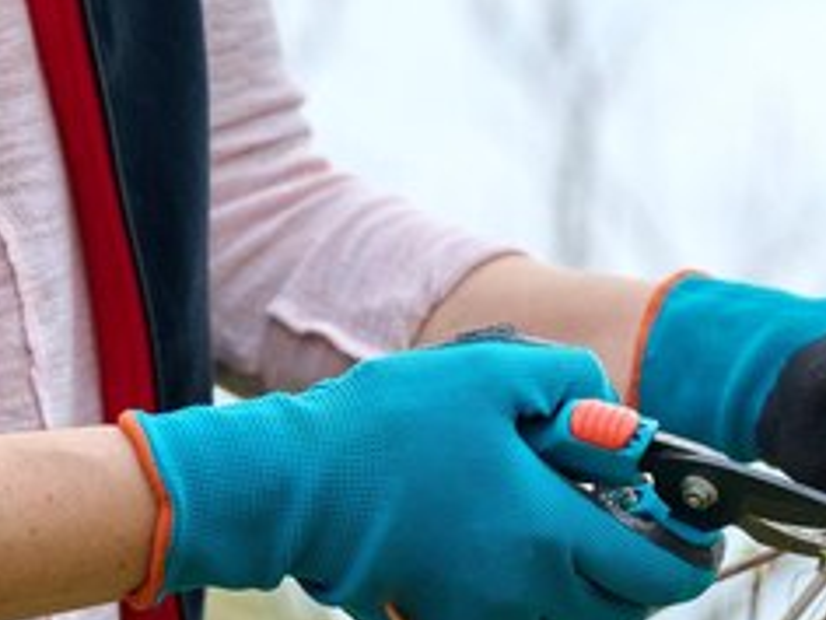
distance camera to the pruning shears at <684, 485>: 106 cm.
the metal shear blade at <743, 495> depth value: 105 cm.
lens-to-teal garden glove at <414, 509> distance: 102 cm.
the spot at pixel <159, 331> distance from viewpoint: 110 cm.
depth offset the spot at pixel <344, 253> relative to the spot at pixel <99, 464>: 23 cm.
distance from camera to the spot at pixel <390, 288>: 121 cm.
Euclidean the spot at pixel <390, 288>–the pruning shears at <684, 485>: 19 cm.
